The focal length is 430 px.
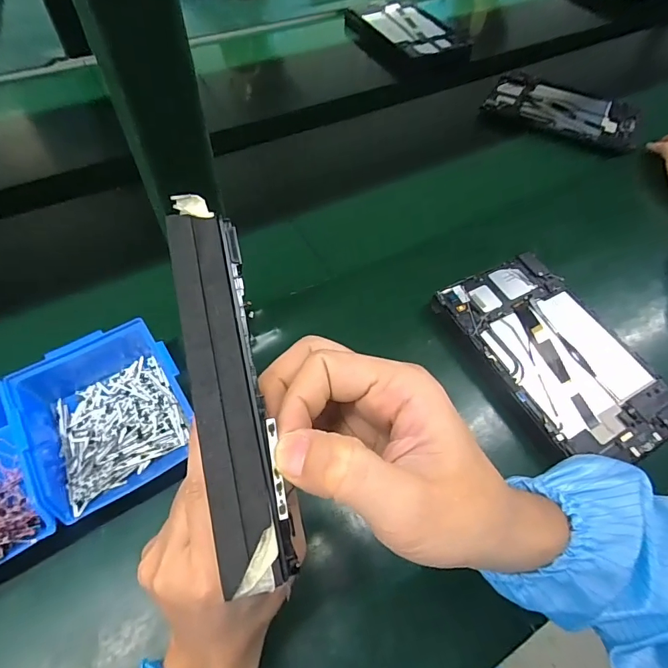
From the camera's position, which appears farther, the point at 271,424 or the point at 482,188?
the point at 482,188

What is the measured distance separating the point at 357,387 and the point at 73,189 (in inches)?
25.06

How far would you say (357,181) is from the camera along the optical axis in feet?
2.831

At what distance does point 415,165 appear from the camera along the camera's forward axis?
82.0 cm

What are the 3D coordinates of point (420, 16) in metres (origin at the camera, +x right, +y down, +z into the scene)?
(0.181, -0.668, 0.897)

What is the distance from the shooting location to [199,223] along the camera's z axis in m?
0.181

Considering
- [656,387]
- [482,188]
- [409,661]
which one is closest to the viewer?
[409,661]

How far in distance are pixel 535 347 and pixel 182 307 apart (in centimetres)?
39.8

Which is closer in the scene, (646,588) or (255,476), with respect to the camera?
(255,476)

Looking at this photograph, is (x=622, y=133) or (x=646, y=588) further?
(x=622, y=133)

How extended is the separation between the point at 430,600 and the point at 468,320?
0.268 meters

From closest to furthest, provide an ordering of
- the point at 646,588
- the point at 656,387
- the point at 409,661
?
the point at 646,588 < the point at 409,661 < the point at 656,387

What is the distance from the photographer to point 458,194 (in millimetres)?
617

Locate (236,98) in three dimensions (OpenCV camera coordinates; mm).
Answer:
(-263, -637, 1152)

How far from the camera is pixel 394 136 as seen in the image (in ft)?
2.673

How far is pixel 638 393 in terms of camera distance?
429 mm

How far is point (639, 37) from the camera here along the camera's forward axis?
1.606 m

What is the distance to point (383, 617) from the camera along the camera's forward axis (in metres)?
0.343

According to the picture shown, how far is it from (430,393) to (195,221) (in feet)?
0.405

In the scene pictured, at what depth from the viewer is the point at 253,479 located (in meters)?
0.158

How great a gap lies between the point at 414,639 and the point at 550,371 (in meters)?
0.278

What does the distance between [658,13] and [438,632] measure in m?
1.432

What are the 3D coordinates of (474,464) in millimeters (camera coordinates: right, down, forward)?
(59, 54, 179)
